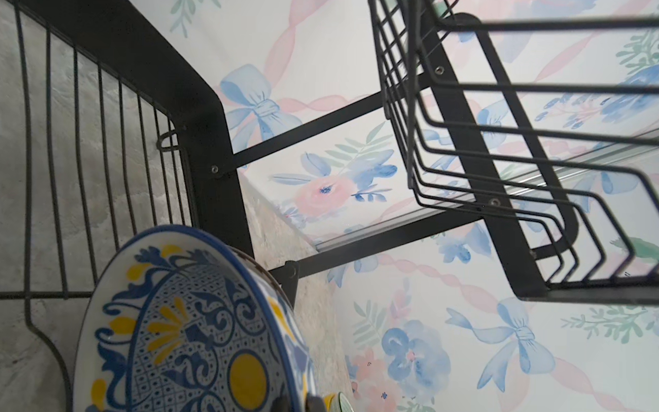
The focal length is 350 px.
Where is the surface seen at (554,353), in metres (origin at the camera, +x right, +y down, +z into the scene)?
(0.421, 0.263, 0.687)

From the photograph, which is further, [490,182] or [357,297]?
[357,297]

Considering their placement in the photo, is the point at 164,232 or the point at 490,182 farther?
the point at 490,182

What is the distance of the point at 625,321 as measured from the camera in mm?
678

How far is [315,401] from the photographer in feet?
0.289

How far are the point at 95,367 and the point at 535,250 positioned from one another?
0.233 m

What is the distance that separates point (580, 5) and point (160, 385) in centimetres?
54.9

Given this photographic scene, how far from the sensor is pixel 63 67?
20.5cm

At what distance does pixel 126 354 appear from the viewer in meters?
0.131

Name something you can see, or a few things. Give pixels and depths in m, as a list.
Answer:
- blue-and-yellow bowl [187, 382]: 0.131 m

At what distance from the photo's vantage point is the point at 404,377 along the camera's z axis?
0.732 m

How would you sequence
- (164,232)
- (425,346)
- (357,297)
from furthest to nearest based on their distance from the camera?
1. (357,297)
2. (425,346)
3. (164,232)

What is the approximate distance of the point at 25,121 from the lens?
0.169 m

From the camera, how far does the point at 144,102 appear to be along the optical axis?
0.277 meters

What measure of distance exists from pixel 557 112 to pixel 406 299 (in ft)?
1.431

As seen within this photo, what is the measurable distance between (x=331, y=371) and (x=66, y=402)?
49.2 centimetres

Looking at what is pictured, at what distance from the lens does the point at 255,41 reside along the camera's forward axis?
32.9cm

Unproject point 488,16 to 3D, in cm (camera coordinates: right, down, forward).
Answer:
(17.5, -19.8, 40.8)
